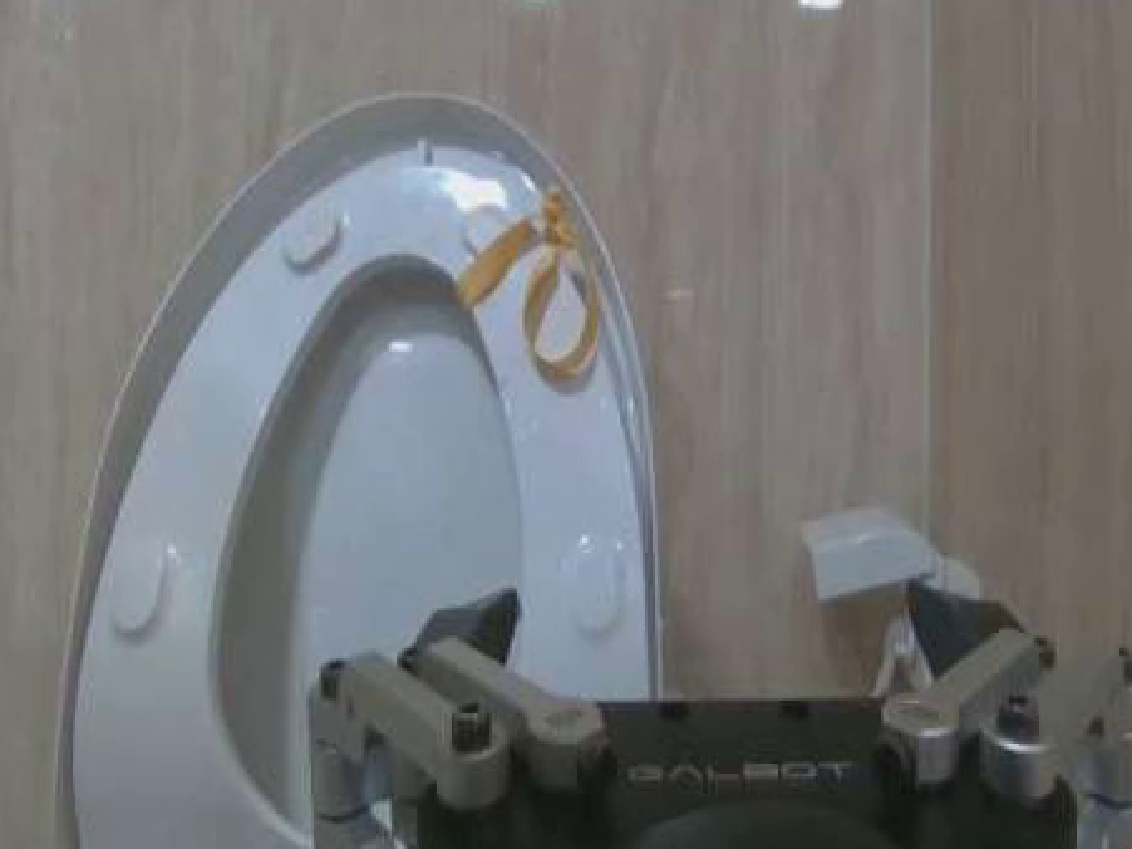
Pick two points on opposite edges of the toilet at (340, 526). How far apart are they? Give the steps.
Physical size ≈ 38.3 cm
Endpoints: (89, 526), (653, 526)
Size in the image = 653 − 89 = 564 px
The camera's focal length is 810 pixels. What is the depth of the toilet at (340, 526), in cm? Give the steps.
Distance from the camera = focal length × physical size / size in the image = 810 × 38.3 / 564 = 55.0 cm
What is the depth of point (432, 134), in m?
0.637
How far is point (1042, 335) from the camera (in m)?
0.604
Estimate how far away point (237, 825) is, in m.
0.511
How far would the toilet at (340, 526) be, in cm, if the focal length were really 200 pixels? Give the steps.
Distance from the camera = focal length × physical size / size in the image = 200 × 38.3 / 564 = 13.6 cm
